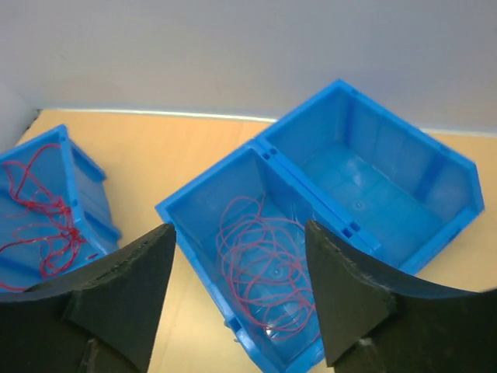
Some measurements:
Moving the plain blue bin near <390, 182> away from the photo's centre by pushing: which side is the pusher on, left or right?
Options: left | right
left
Pulling the plain blue bin near <390, 182> to centre it in the picture: is the leading edge its right or left side?
Options: left | right
left
